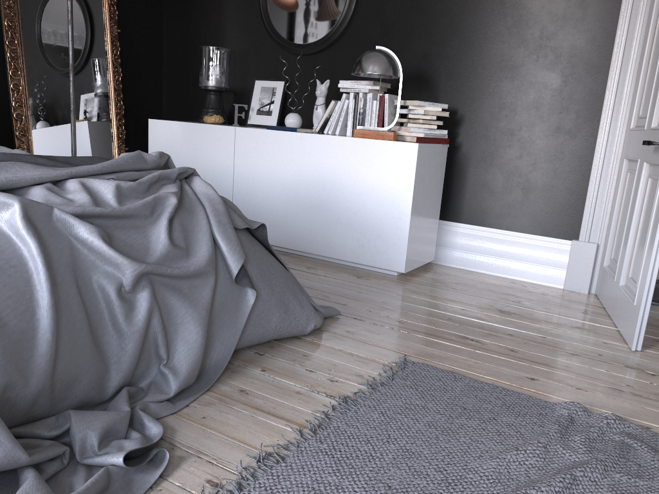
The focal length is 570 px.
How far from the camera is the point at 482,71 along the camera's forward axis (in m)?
3.92

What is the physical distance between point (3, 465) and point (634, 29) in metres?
3.82

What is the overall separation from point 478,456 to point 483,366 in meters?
0.74

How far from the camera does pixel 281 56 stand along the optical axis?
4727 mm

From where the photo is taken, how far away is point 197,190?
240 cm

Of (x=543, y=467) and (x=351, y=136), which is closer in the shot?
(x=543, y=467)

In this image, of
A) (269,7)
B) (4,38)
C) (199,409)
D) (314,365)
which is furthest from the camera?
(269,7)

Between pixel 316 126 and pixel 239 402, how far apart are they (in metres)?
2.75

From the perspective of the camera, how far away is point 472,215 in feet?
13.5

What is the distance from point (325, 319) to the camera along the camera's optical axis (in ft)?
9.49

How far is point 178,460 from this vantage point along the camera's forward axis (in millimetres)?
1631

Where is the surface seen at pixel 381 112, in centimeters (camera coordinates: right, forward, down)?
(36, 397, -101)

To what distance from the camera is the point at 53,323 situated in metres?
1.62

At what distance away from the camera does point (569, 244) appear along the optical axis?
12.5ft

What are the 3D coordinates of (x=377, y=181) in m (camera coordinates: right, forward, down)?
(0.31, 3.74, -0.51)

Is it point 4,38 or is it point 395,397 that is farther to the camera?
point 4,38

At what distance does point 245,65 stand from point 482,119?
2.15m

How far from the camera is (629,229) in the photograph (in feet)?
10.2

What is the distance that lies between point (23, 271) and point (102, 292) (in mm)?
258

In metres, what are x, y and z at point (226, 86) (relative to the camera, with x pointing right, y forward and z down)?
(-0.88, 4.88, -1.47)

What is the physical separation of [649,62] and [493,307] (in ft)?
5.40

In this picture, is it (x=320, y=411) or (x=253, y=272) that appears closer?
(x=320, y=411)

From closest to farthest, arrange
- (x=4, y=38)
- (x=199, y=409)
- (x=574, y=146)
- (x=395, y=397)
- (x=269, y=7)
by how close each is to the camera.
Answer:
(x=199, y=409)
(x=395, y=397)
(x=574, y=146)
(x=4, y=38)
(x=269, y=7)
